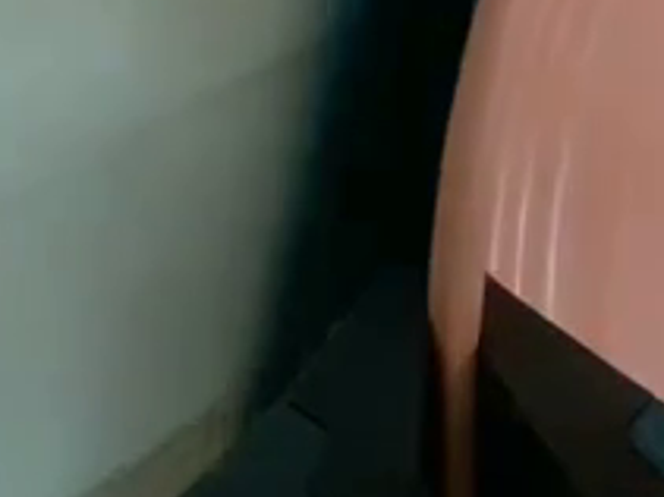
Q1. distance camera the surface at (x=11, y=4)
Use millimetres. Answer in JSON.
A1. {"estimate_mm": 135}

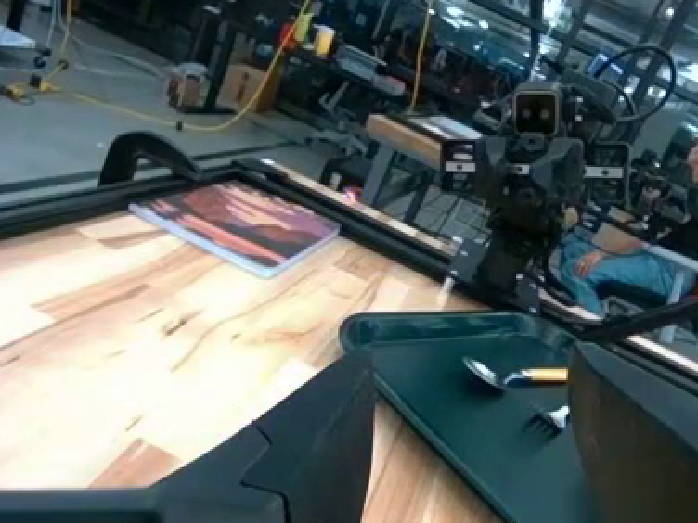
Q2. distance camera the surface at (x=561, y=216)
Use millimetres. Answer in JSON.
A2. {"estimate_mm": 694}

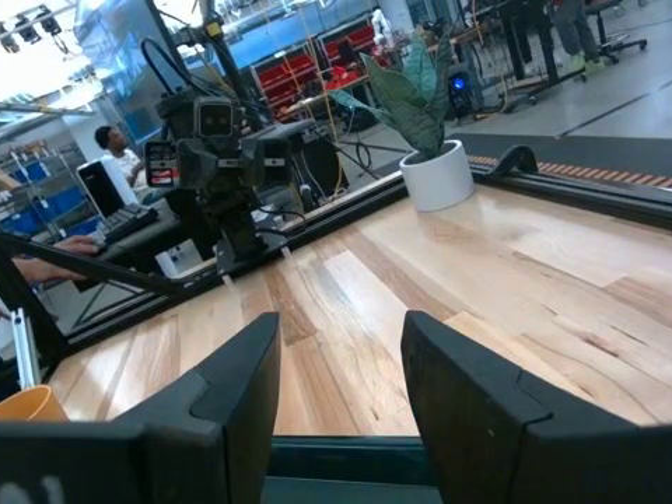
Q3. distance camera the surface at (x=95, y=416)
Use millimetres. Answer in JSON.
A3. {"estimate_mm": 508}

